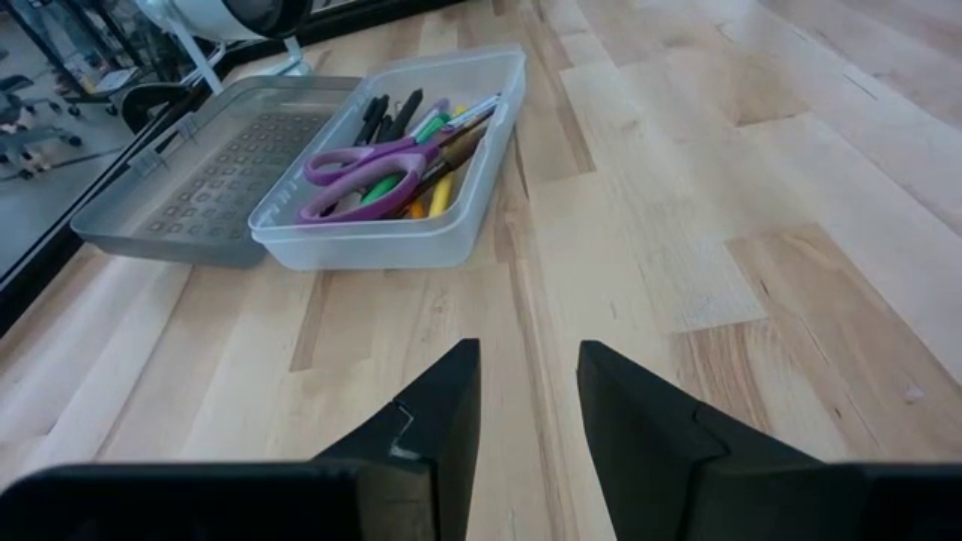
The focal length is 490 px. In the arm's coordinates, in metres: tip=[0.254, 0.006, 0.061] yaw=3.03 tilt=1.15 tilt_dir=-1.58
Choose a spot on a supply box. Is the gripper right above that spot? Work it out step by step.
Supply box: pixel (384, 248)
Where the gripper would land: (575, 509)
Error right in the picture ≈ -0.082 m
Error up in the picture ≈ 0.131 m
Picture right, in the arm's axes = (cos(yaw), sin(yaw)) = (cos(3.03), sin(3.03)) = (-0.994, 0.111)
Picture up, in the arm's axes = (-sin(yaw), cos(yaw)) = (-0.111, -0.994)
Move = error right × picture right + error up × picture up = -0.082 × (-0.994, 0.111) + 0.131 × (-0.111, -0.994) = (0.067, -0.139) m
Target = tip + move = (0.254, 0.006) + (0.067, -0.139) = (0.321, -0.133) m
Distance to move = √(0.067² + (-0.139)²) = 0.154 m
Lined up (within 0.02 m)? 0.154 ≥ 0.02, so no
